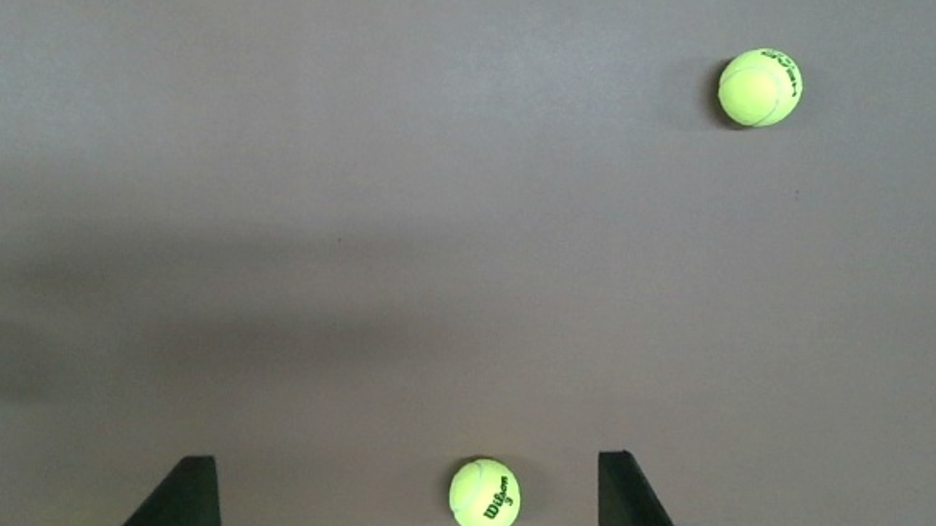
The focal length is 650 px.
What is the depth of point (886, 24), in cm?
59.4
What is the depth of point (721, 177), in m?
0.613
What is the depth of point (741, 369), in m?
0.641
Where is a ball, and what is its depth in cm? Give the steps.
Position in the image: (761, 84)
Opposite edges: (761, 49), (761, 126)
Size in pixels = 126 - 49 = 77 px
Physical size ≈ 6.5 cm
Distance from the camera = focal length * physical size / size in pixels = 650 * 6.5 / 77 = 54.9 cm
